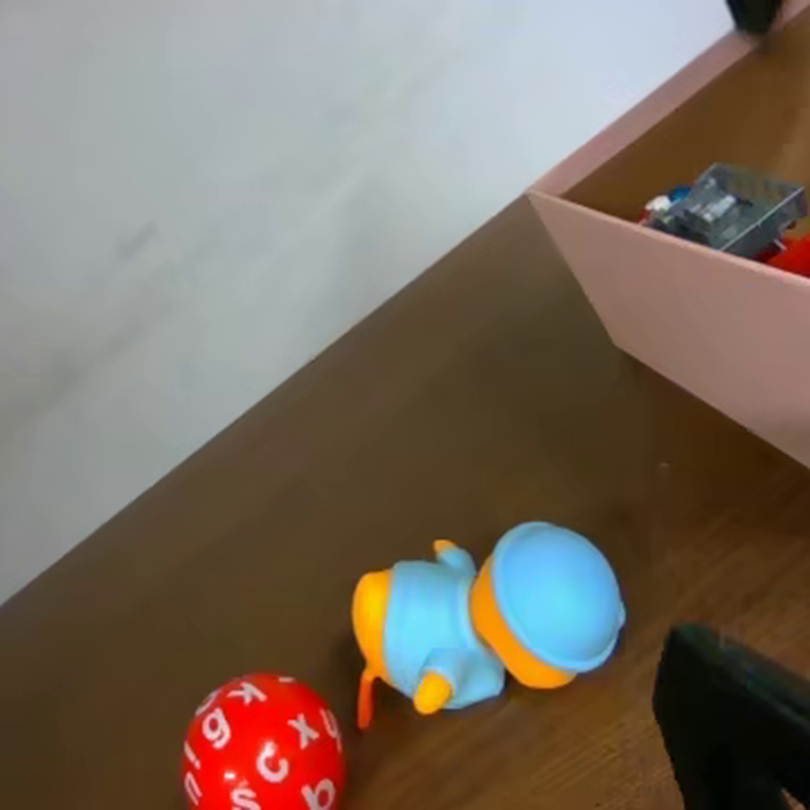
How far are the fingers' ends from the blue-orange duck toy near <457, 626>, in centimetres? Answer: From the end effector fingertips to the blue-orange duck toy near <457, 626> it is 19.5cm.
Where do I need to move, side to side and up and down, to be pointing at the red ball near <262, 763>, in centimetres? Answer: The lateral and vertical move bringing the gripper in line with the red ball near <262, 763> is 1.9cm left and 15.8cm down.
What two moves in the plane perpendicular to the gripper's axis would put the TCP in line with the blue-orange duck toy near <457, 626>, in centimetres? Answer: In the tool frame, pointing the fingers straight at the blue-orange duck toy near <457, 626> calls for a shift of 5.4cm right and 12.4cm down.
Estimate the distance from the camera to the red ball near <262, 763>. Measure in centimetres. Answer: The red ball near <262, 763> appears at a camera distance of 26.1cm.
